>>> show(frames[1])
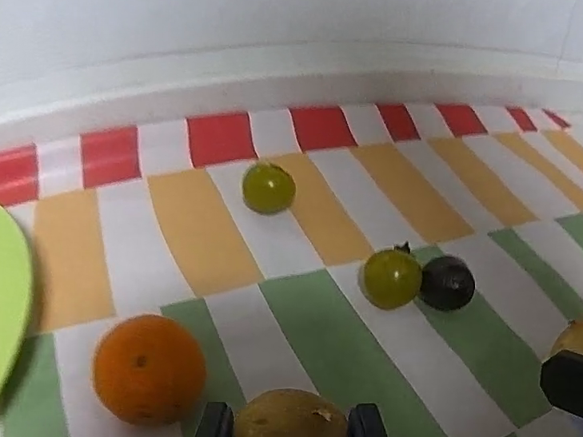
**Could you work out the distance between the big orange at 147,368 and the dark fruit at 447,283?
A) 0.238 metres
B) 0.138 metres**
B

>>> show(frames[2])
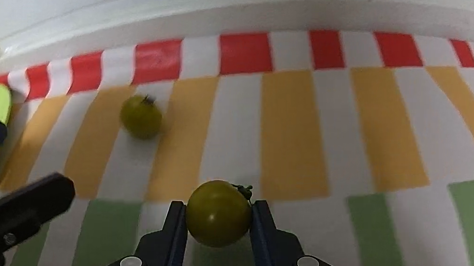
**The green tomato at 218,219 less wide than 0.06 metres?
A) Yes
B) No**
A

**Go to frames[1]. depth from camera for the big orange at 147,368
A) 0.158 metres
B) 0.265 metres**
A

